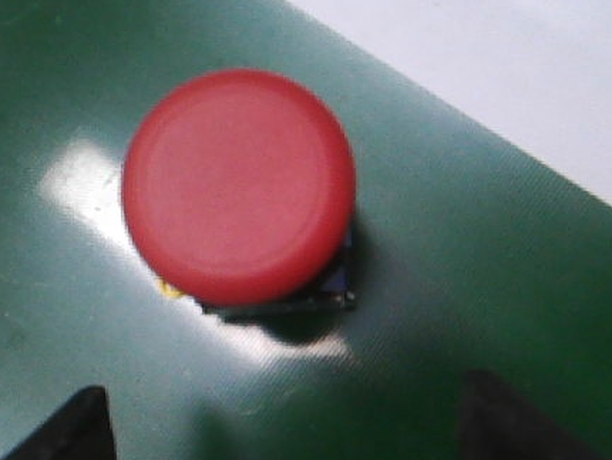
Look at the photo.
**Question:** Does the spot at pixel (303, 116) fall at a range of less than 6 cm from the camera?
**Answer:** No.

**Question:** If I'm looking through this camera, how far away is the spot at pixel (117, 205) (cm)?
**Answer:** 18.6 cm.

**Question:** Give me the range from the camera to the spot at pixel (431, 177). In cm, please.
**Answer:** 18.2 cm.

**Question:** How far from the camera would you say the spot at pixel (419, 103) is (cm)?
**Answer:** 18.6 cm.

**Question:** Compute the depth of the spot at pixel (377, 113) in camera coordinates. In cm, please.
**Answer:** 18.7 cm.

**Question:** For this image, is the camera closer to the spot at pixel (256, 79) or not, when compared with the spot at pixel (73, 302)?
**Answer:** Yes.

